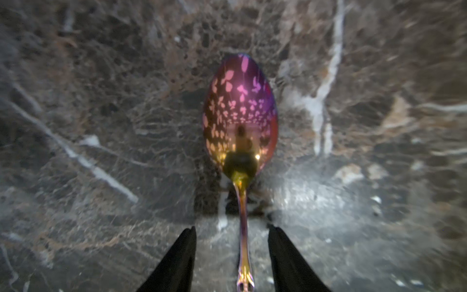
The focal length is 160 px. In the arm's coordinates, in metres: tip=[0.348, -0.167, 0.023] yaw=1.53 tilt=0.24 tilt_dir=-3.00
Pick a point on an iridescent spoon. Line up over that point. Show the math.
Iridescent spoon: at (240, 111)
Where the gripper would land: (230, 225)
Gap right in the image ~ 0.005 m
Gap up in the image ~ 0.066 m
Image right, in the arm's axes = (cos(yaw), sin(yaw)) = (cos(1.53), sin(1.53)) = (0.041, 0.999)
Image up, in the arm's axes = (-sin(yaw), cos(yaw)) = (-0.999, 0.041)
Move = gap right * image right + gap up * image up = 0.005 * (0.041, 0.999) + 0.066 * (-0.999, 0.041) = (-0.066, 0.008) m
Target = tip + move = (0.348, -0.167) + (-0.066, 0.008) = (0.282, -0.159) m
Distance to move = sqrt((-0.066)**2 + 0.008**2) = 0.066 m
Lined up before the move (within 0.02 m)? 0.066 >= 0.02, so no
